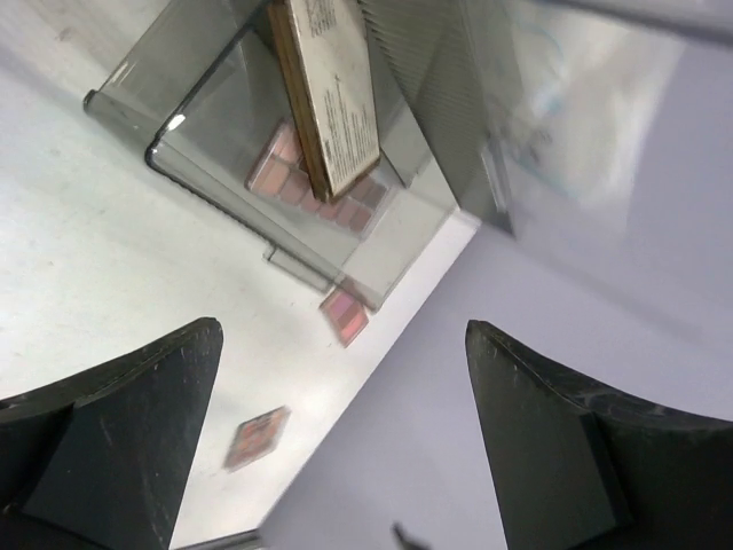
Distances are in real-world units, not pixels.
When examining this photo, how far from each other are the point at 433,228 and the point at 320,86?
0.560 feet

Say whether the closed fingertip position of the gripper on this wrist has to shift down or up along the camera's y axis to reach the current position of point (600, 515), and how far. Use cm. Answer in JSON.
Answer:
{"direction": "down", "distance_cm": 2.0}

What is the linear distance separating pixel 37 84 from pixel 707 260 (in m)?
0.74

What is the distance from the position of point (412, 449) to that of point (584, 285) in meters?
0.40

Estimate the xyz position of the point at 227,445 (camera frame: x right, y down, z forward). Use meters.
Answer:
(-0.143, 0.181, 0.490)

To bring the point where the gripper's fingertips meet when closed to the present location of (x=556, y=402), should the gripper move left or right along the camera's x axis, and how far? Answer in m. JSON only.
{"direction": "right", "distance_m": 0.042}

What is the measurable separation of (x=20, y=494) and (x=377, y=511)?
0.75 metres

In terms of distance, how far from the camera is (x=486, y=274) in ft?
2.65

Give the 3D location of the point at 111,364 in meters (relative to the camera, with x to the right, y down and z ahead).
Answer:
(-0.056, 0.020, 0.102)

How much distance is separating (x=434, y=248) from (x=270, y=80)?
410 mm

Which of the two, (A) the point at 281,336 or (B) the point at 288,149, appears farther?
(A) the point at 281,336

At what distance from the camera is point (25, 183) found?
214 mm

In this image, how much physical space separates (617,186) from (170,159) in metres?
0.24

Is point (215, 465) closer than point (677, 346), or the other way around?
point (215, 465)

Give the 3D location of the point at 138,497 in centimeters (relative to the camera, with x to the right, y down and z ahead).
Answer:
(-4.8, 4.7, 9.6)

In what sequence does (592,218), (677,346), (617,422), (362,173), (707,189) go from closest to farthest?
(617,422), (592,218), (362,173), (707,189), (677,346)

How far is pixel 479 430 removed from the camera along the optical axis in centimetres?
71.9

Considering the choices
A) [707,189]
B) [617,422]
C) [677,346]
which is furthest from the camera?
[677,346]

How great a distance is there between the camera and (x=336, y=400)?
26.02 inches

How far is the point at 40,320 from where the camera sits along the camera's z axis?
25.5 centimetres

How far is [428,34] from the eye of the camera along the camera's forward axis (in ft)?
0.53

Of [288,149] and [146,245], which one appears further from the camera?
[146,245]

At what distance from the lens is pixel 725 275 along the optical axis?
0.61 meters

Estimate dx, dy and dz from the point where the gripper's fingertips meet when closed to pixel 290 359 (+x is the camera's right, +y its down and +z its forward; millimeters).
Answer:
(-69, 71, 348)

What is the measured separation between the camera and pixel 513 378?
10.4cm

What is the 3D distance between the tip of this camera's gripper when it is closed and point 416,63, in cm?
11.4

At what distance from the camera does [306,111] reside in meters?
0.22
